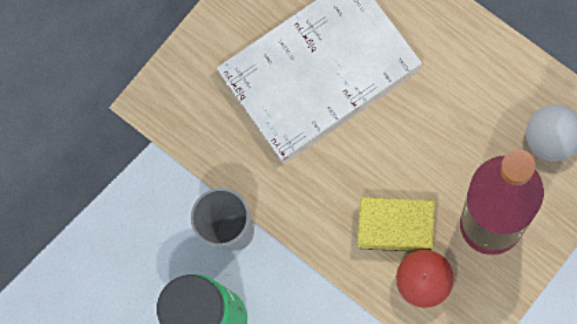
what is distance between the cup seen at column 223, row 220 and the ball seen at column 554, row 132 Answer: 40.8 cm
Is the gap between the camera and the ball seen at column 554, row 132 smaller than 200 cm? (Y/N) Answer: Y
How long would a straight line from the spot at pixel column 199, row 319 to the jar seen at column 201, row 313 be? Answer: 0.6 cm
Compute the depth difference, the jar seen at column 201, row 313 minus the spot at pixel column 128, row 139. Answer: -95.6 cm
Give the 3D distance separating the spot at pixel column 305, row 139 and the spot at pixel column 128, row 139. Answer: 86.4 cm
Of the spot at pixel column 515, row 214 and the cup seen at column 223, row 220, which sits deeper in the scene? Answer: the cup seen at column 223, row 220
